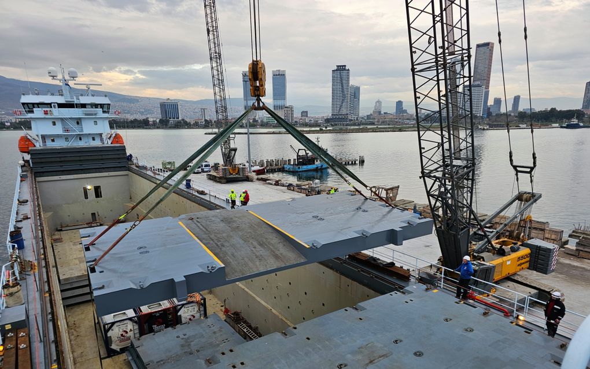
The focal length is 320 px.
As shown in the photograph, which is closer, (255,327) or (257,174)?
(255,327)

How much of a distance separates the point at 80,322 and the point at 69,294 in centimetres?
264

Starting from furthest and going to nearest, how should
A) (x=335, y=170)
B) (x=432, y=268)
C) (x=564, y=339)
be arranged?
(x=432, y=268) > (x=335, y=170) > (x=564, y=339)

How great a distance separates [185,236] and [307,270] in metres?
5.86

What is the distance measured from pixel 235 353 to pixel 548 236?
2045 centimetres

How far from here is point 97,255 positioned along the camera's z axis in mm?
8109

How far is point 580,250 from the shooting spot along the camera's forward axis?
55.3 ft

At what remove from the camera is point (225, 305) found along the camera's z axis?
62.1 feet

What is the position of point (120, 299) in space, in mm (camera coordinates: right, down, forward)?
(-3548, 2328, 6512)

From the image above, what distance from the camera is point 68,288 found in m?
18.7

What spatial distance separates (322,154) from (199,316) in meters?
9.61

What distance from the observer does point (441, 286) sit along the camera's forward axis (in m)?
9.44

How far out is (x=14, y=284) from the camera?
903cm

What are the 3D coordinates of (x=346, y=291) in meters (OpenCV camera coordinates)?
(1.89, 3.90, 11.75)

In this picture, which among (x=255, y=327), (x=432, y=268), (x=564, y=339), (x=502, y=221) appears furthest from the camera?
(x=502, y=221)

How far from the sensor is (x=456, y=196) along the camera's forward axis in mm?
13492

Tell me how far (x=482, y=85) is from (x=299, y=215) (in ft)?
212

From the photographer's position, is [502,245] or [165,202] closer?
[502,245]

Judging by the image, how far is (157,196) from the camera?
31.9m

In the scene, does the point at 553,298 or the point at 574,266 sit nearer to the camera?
the point at 553,298

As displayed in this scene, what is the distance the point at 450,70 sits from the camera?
1359 centimetres

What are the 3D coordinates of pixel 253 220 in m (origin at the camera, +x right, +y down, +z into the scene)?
(-1.47, 1.24, 11.23)

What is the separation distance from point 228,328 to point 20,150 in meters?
35.7
